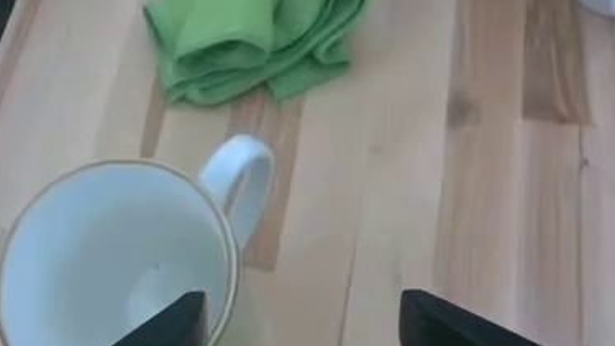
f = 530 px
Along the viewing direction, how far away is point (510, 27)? 14.4 inches
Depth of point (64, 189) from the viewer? 7.9 inches
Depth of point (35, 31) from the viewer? 15.0 inches
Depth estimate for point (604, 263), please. 11.9 inches
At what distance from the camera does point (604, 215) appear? 12.4 inches
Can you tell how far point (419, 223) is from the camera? 12.4 inches
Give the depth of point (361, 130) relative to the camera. 13.4 inches
